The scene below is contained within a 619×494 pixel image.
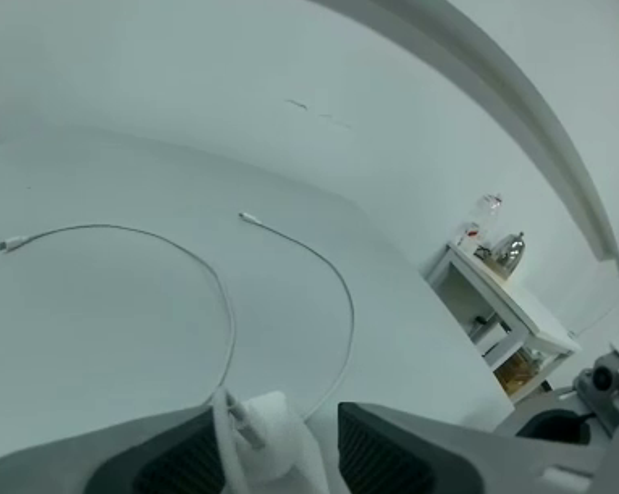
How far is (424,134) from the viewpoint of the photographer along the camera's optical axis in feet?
2.964

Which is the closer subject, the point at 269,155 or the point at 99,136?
the point at 99,136

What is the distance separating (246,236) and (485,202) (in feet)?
3.883

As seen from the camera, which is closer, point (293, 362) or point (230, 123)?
point (293, 362)

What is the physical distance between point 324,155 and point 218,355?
0.855 metres

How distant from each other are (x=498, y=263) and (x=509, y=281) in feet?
0.574

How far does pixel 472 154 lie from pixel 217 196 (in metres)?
1.058

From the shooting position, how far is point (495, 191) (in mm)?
1047

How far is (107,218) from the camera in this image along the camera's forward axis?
0.837ft

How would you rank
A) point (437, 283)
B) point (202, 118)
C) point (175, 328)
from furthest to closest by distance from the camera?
point (437, 283)
point (202, 118)
point (175, 328)

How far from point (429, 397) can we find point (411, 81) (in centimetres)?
100.0

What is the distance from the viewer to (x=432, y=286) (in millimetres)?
1205

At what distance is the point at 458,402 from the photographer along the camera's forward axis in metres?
0.221

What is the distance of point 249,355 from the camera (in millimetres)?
178

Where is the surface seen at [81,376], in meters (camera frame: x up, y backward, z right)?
(-0.077, -0.102, -0.145)

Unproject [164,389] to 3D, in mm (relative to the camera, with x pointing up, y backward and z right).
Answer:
(-90, -124, -94)

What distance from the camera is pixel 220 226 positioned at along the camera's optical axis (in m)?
0.348

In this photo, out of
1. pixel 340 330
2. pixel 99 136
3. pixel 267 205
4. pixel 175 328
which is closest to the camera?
pixel 175 328

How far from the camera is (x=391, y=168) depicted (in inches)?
37.58

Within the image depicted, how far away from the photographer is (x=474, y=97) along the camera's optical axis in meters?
0.847

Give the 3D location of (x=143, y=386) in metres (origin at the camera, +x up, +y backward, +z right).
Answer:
(-0.087, -0.119, -0.107)

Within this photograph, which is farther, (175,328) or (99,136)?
(99,136)

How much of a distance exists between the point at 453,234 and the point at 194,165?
3.748ft
